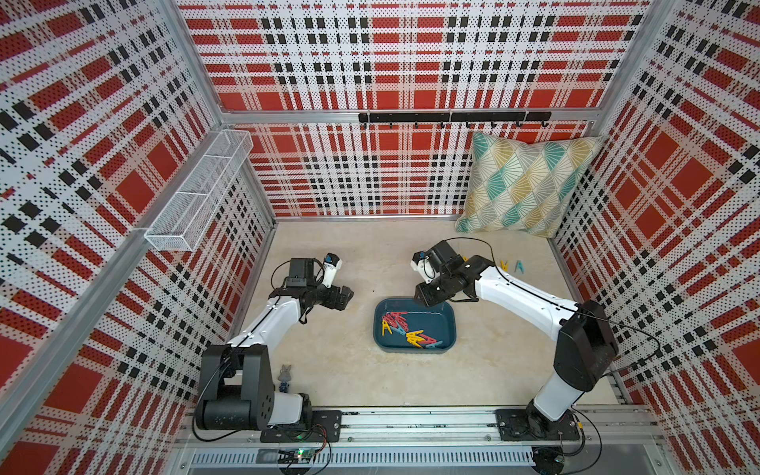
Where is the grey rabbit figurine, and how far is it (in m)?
(284, 376), 0.814 m
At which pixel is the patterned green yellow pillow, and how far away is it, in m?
(515, 187), 0.965 m
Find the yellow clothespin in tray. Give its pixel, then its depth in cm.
(413, 337), 89.7 cm
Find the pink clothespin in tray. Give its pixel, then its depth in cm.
(394, 318), 93.6 cm
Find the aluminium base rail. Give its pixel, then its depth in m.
(388, 443), 0.739 m
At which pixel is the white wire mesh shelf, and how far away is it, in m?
(183, 222), 0.705 m
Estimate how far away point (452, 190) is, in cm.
120.8
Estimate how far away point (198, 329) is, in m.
0.827
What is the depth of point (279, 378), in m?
0.814
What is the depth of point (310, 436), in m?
0.732
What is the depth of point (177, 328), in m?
0.751
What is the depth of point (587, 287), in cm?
102.6
